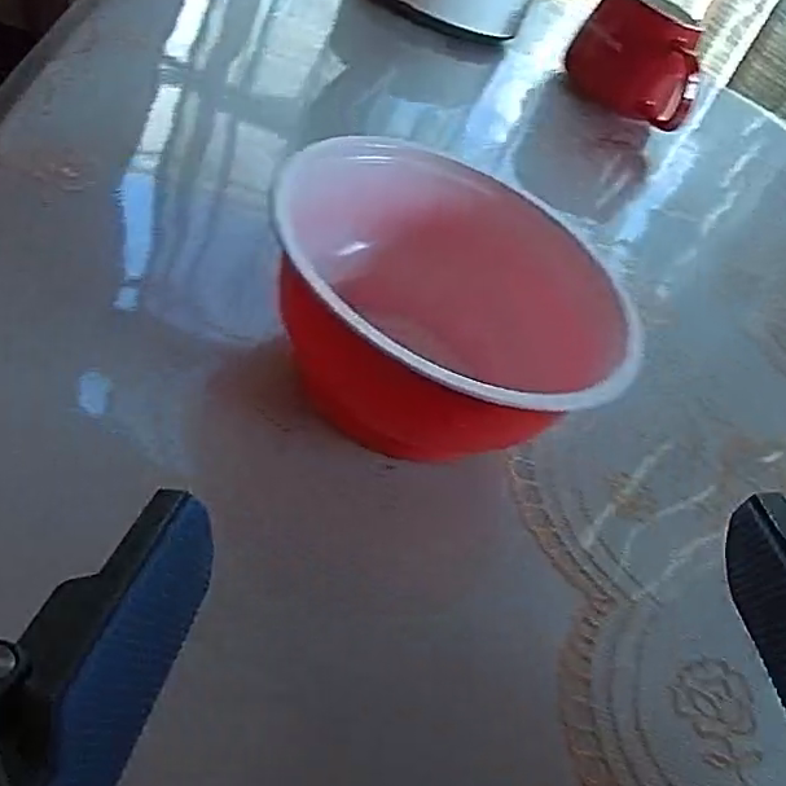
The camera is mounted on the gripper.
The red bowl at [447, 320] lies at roughly 27.8 centimetres from the camera.
The real-world width of the red mug at [635, 64] is close to 9.3 centimetres.
From the viewpoint of this photo, the red mug at [635, 64] is 54.1 centimetres away.
